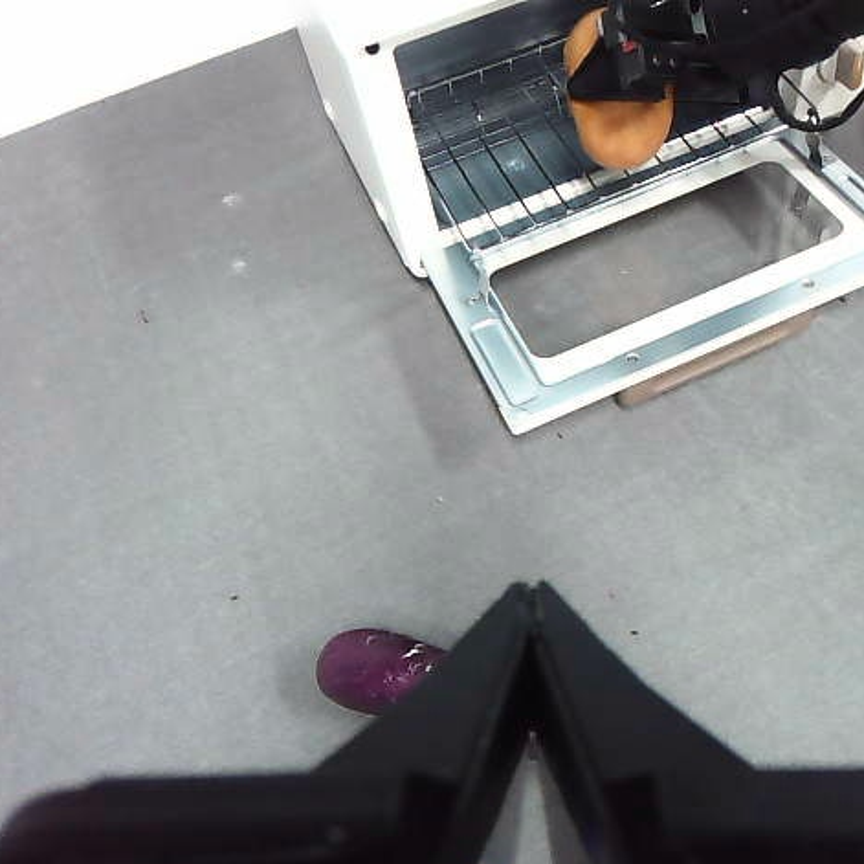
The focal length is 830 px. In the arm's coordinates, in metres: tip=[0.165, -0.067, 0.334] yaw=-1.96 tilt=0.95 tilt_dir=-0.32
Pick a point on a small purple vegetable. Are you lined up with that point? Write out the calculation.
Small purple vegetable: at (378, 666)
Going straight down, the gripper lands: below the image
Offset right in the image ≈ -0.106 m
Offset up in the image ≈ 0.097 m
Image right, in the arm's axes = (cos(yaw), sin(yaw)) = (cos(-1.96), sin(-1.96)) = (-0.379, -0.925)
Image up, in the arm's axes = (-sin(yaw), cos(yaw)) = (0.925, -0.379)
Move = offset right × image right + offset up × image up = -0.106 × (-0.379, -0.925) + 0.097 × (0.925, -0.379) = (0.130, 0.061) m
New position = tip + move = (0.165, -0.067) + (0.130, 0.061) = (0.295, -0.006) m
Length of the move = √(0.130² + 0.061²) = 0.144 m
Lined up (within 0.02 m)? 0.144 ≥ 0.02, so no
